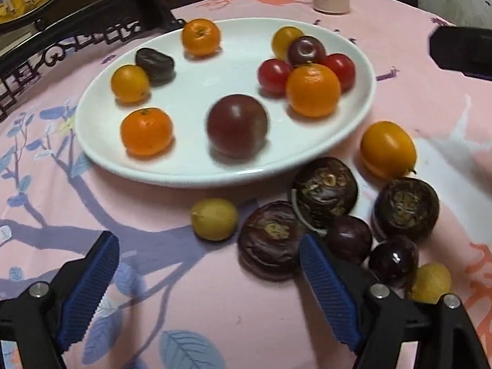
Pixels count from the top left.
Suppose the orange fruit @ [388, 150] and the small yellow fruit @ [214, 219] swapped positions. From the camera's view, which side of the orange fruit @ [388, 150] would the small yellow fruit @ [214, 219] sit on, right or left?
right
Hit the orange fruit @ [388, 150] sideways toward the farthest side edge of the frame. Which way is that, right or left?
left
